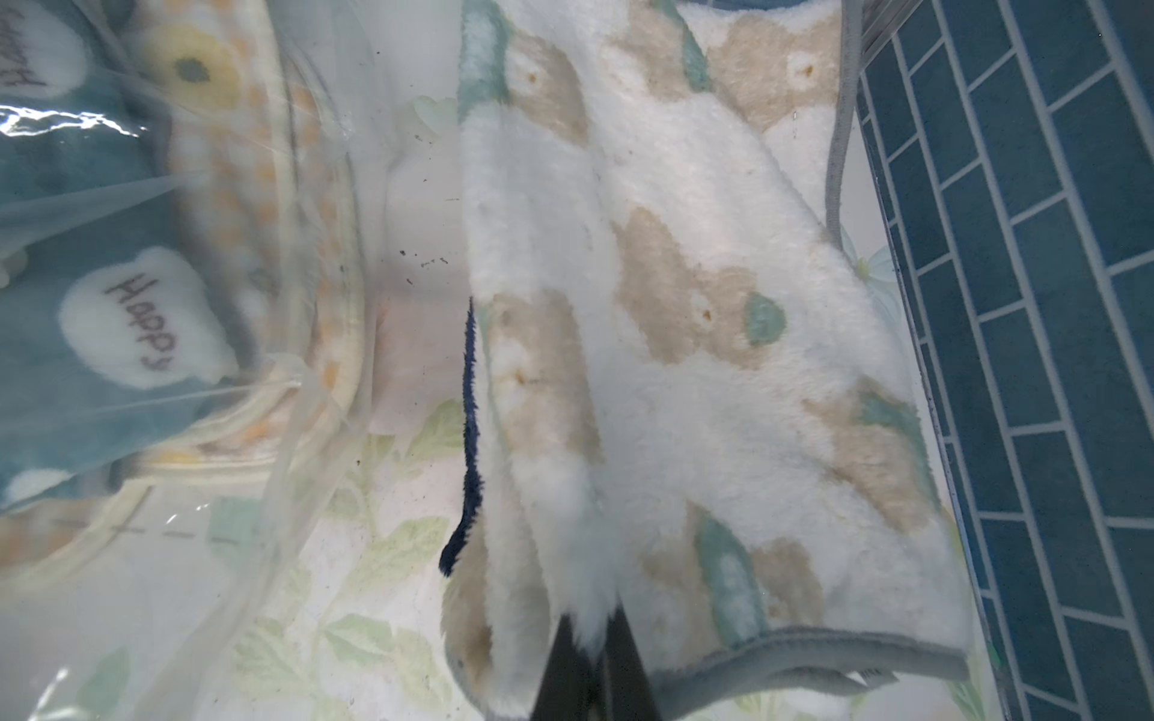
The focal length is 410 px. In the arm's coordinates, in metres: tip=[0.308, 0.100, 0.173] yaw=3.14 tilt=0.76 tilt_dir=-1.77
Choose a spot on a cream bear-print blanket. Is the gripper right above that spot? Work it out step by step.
Cream bear-print blanket: pixel (718, 375)
Where the gripper would land: (535, 536)
Gap right in the picture ≈ 0.066 m
Gap up in the picture ≈ 0.068 m
Picture right, in the arm's axes = (cos(yaw), sin(yaw)) = (cos(3.14), sin(3.14)) = (-1.000, 0.002)
Picture up, in the arm's axes = (-sin(yaw), cos(yaw)) = (-0.002, -1.000)
Move = gap right × picture right + gap up × picture up = 0.066 × (-1.000, 0.002) + 0.068 × (-0.002, -1.000) = (-0.066, -0.068) m
Target = tip + move = (0.308, 0.100) + (-0.066, -0.068) = (0.242, 0.032) m
Distance to move = √((-0.066)² + (-0.068)²) = 0.095 m
Lined up (within 0.02 m)? 0.095 ≥ 0.02, so no
